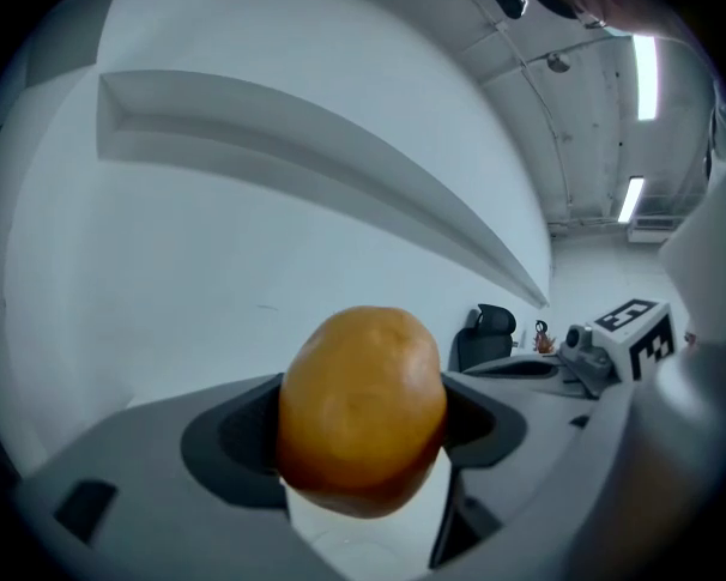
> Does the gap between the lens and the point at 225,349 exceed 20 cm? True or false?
True.
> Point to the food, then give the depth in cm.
361,411, 6 cm
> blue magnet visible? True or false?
False.
